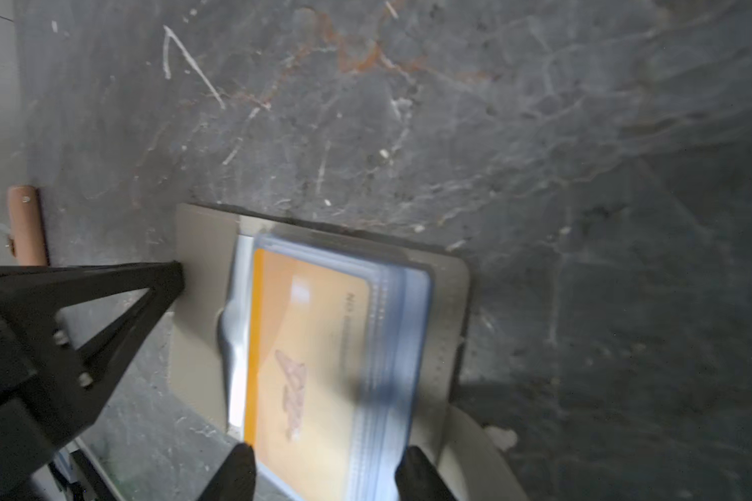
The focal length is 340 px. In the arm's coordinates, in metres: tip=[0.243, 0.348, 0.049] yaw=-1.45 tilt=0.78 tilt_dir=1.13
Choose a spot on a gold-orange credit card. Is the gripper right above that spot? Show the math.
Gold-orange credit card: pixel (310, 357)
Spot straight below the gripper: (374, 428)
Error right in the image ≈ -0.026 m
Error up in the image ≈ 0.017 m
Image right, in the arm's axes = (cos(yaw), sin(yaw)) = (cos(-1.45), sin(-1.45)) = (0.121, -0.993)
Image up, in the arm's axes = (-sin(yaw), cos(yaw)) = (0.993, 0.121)
Move = error right × image right + error up × image up = -0.026 × (0.121, -0.993) + 0.017 × (0.993, 0.121) = (0.014, 0.028) m
Target = tip + move = (0.243, 0.348) + (0.014, 0.028) = (0.257, 0.376) m
Length of the move = √(0.014² + 0.028²) = 0.031 m
Lined up (within 0.02 m)? 0.031 ≥ 0.02, so no
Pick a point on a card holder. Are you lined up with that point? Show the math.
Card holder: pixel (200, 331)
Spot straight below the gripper: (374, 428)
Error right in the image ≈ -0.118 m
Error up in the image ≈ 0.009 m
Image right, in the arm's axes = (cos(yaw), sin(yaw)) = (cos(-1.45), sin(-1.45)) = (0.121, -0.993)
Image up, in the arm's axes = (-sin(yaw), cos(yaw)) = (0.993, 0.121)
Move = error right × image right + error up × image up = -0.118 × (0.121, -0.993) + 0.009 × (0.993, 0.121) = (-0.005, 0.118) m
Target = tip + move = (0.243, 0.348) + (-0.005, 0.118) = (0.238, 0.466) m
Length of the move = √((-0.005)² + 0.118²) = 0.118 m
Lined up (within 0.02 m)? 0.118 ≥ 0.02, so no
